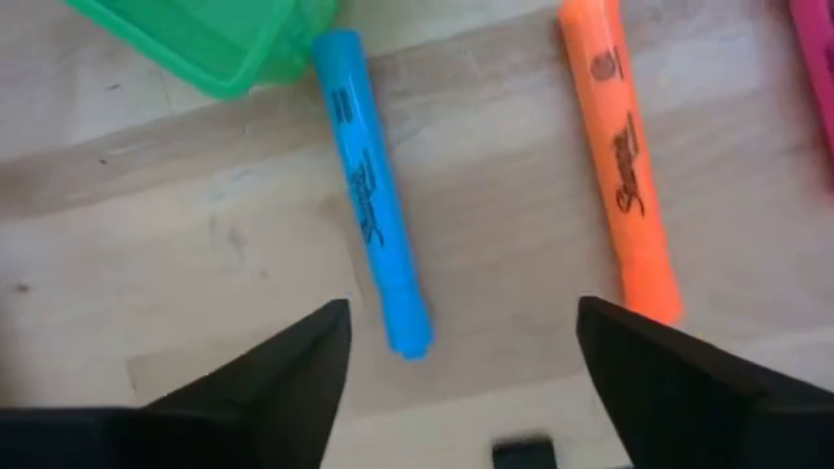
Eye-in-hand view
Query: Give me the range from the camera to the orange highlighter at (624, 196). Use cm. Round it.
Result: Approximately 15 cm.
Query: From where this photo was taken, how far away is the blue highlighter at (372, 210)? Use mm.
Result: It's roughly 157 mm from the lens.
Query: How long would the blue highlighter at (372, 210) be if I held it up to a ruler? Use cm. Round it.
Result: 12 cm, roughly.
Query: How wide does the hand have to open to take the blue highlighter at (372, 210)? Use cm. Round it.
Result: Best guess: 2 cm.
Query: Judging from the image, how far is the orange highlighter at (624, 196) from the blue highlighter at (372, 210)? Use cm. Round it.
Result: Somewhere around 9 cm.
